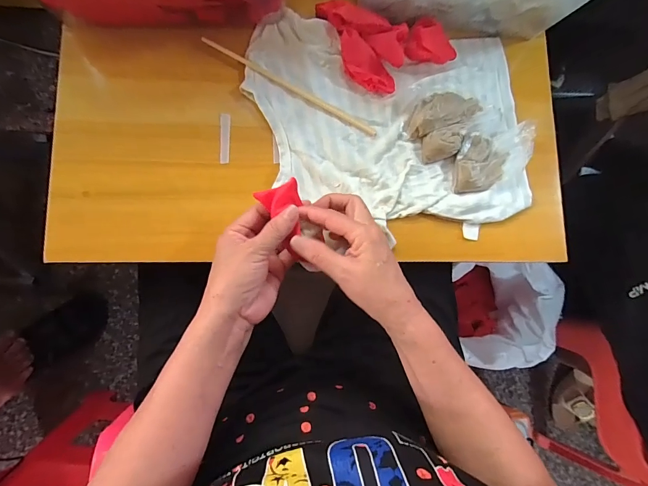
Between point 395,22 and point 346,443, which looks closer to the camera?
point 346,443

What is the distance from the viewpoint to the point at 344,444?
10.52 inches

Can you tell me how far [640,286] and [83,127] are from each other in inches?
31.54

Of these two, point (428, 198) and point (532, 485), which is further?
point (428, 198)

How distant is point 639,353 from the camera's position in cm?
55.4

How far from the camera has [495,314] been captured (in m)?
0.915

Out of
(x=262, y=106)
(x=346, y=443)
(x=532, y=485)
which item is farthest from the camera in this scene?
(x=262, y=106)

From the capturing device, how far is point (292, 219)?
1.113ft

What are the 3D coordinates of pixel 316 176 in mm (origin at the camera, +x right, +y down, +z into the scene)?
(-8, -78, 416)

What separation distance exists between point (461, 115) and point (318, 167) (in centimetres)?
18.4

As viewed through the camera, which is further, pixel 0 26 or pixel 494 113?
pixel 0 26

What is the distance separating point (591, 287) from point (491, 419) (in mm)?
460

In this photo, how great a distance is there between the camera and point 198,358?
306 mm

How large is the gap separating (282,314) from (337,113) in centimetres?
30.6

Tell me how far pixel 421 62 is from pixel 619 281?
1.587 ft

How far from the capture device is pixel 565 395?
903 mm

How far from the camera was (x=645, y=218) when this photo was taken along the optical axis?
0.637 meters

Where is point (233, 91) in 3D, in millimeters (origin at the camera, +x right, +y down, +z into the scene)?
(-106, -178, 422)

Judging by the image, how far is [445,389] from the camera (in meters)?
0.318

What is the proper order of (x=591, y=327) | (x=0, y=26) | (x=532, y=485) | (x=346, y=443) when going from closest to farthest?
(x=346, y=443), (x=532, y=485), (x=591, y=327), (x=0, y=26)

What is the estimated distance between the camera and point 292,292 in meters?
0.562

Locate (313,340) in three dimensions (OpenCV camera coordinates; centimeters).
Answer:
(-1.5, 14.8, 54.5)

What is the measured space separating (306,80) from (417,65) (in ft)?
0.464
